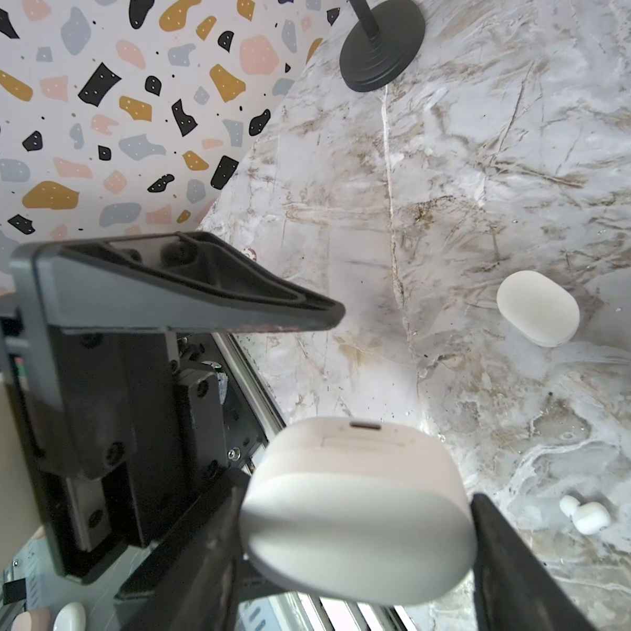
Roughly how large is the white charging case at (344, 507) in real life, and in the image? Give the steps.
Physical span ~ 5.5 cm
Edge pixels: (246, 493), (474, 527)
Span in the image = sqrt((474 - 246)**2 + (527 - 493)**2) = 231 px
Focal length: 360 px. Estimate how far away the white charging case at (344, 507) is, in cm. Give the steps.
Distance from the camera = focal length * physical span / span in the image = 360 * 5.5 / 231 = 8.6 cm
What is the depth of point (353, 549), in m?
0.09
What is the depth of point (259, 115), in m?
0.60
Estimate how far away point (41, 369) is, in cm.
10.5
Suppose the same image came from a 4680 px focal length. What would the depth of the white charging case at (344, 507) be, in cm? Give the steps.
Distance from the camera = focal length * physical span / span in the image = 4680 * 5.5 / 231 = 111.4 cm
